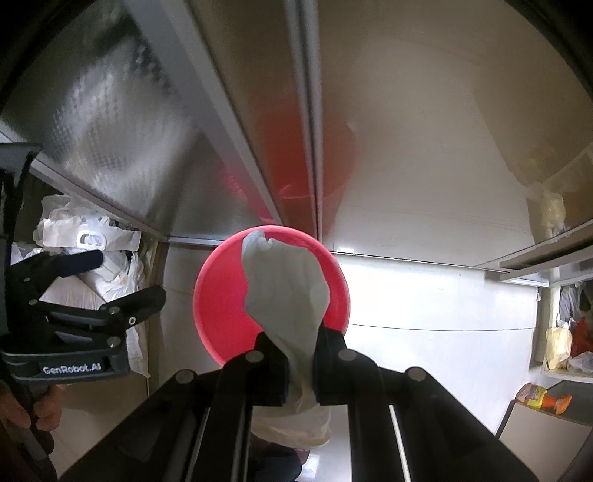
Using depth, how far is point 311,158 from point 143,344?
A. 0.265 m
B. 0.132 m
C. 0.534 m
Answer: C
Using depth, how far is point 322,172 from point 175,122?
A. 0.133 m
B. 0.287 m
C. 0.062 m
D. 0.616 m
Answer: A
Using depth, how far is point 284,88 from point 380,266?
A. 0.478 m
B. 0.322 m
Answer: A
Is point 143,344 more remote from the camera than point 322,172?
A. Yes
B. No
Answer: A
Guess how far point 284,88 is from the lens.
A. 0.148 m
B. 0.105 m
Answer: B
